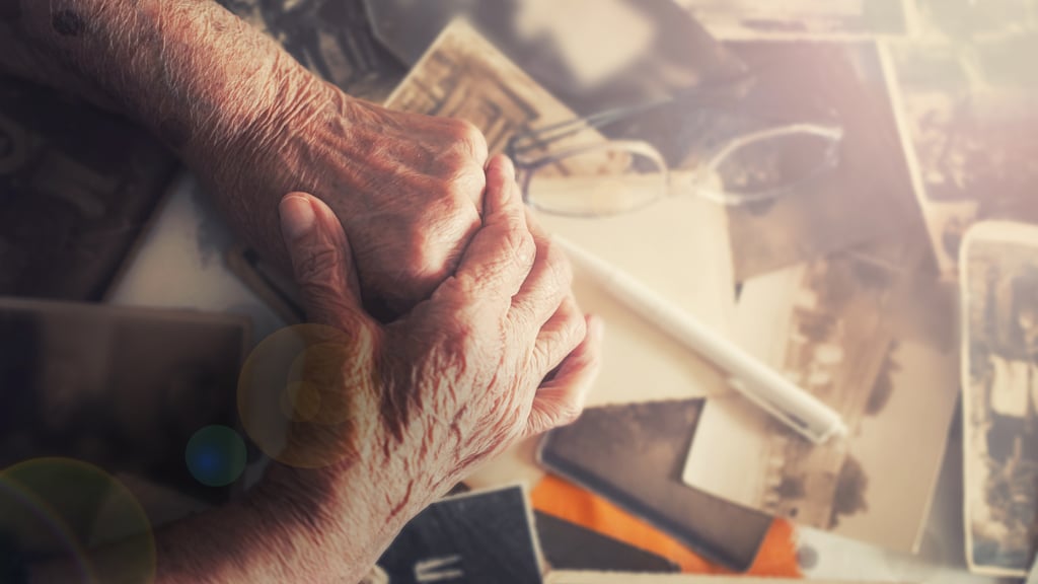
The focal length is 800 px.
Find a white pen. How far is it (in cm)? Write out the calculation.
Pixel: (717, 352)
Opposite edges: (554, 238), (845, 433)
Apparent span = √((845 − 554)² + (433 − 238)²) = 350 px
Real span ≈ 13.7 cm
Distance = focal length × real span / apparent span = 800 × 13.7 / 350 = 31.3 cm
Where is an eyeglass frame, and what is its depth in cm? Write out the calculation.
Pixel: (652, 154)
Opposite edges: (506, 148), (841, 135)
Apparent span = √((841 − 506)² + (148 − 135)²) = 335 px
Real span ≈ 14.0 cm
Distance = focal length × real span / apparent span = 800 × 14.0 / 335 = 33.4 cm
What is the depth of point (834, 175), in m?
0.335
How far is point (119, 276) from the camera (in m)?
0.283
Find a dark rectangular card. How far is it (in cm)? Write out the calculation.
Pixel: (653, 476)
Opposite edges: (576, 422), (757, 549)
Apparent span = √((757 − 576)² + (549 − 422)²) = 221 px
Real span ≈ 8.5 cm
Distance = focal length × real span / apparent span = 800 × 8.5 / 221 = 30.8 cm
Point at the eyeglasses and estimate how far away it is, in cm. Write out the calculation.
Pixel: (649, 174)
Opposite edges: (518, 171), (838, 143)
Apparent span = √((838 − 518)² + (171 − 143)²) = 321 px
Real span ≈ 13.3 cm
Distance = focal length × real span / apparent span = 800 × 13.3 / 321 = 33.1 cm
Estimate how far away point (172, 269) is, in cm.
28.9
